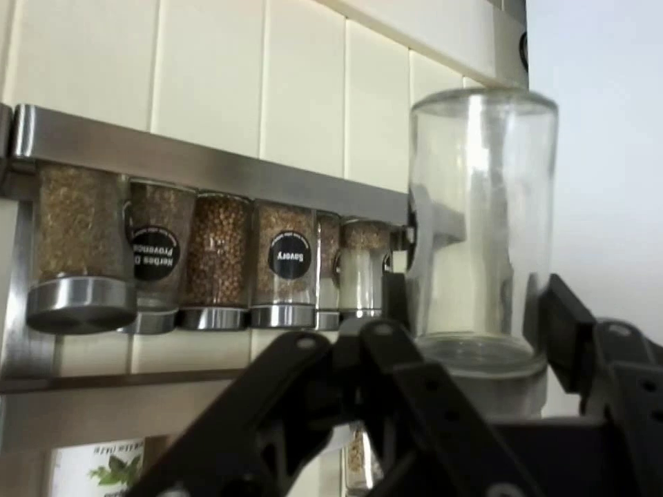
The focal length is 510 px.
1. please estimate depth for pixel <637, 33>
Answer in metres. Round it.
Pixel <637, 33> sits about 0.47 m away.
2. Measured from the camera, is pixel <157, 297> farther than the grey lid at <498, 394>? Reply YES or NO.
YES.
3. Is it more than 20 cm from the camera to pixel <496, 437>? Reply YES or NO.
NO.
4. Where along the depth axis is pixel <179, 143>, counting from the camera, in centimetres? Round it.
It's 29 cm away.
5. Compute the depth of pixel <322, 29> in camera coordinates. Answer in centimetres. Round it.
45 cm.
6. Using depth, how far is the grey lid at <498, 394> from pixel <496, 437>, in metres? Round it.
It's about 0.06 m.
